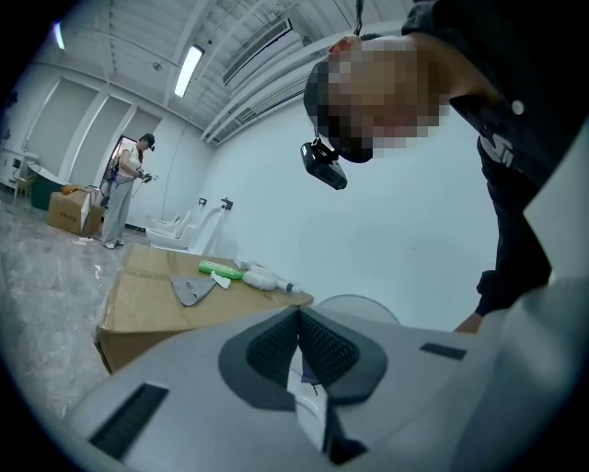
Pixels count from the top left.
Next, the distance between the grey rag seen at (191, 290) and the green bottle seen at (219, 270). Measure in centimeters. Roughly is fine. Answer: 22 cm
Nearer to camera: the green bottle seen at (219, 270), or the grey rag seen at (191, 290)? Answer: the grey rag
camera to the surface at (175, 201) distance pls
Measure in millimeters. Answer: 2462 mm
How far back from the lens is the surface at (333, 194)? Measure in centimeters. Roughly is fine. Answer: 79 cm
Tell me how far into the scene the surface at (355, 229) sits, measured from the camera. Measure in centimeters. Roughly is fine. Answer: 67 cm
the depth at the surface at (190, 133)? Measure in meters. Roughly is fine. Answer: 2.42 m
